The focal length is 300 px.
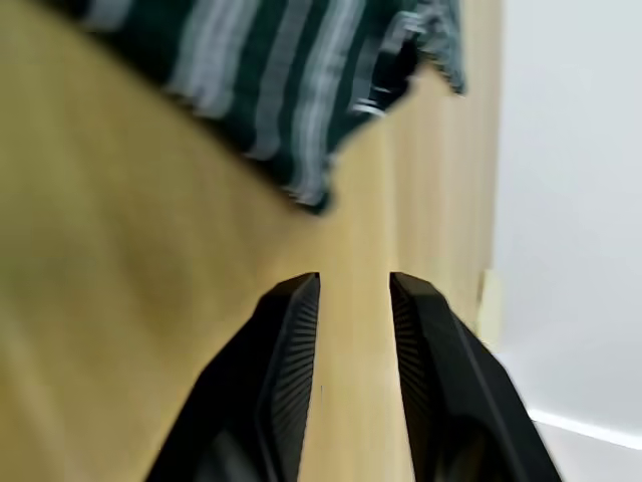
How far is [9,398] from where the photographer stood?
8.1 cm

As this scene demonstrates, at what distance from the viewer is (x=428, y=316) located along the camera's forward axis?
0.219ft

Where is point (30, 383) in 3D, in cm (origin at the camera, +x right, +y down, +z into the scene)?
(-8.2, 3.5, 8.3)

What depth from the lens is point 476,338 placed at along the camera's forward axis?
2.51 inches

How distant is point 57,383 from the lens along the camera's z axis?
0.289 feet

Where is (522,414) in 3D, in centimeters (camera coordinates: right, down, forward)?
(3.6, 2.8, 5.5)

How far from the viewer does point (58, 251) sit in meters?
0.080

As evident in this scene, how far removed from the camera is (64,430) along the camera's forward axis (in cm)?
9.1

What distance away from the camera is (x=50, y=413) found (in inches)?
3.47

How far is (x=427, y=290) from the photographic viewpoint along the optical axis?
0.075 metres

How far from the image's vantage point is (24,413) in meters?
0.084
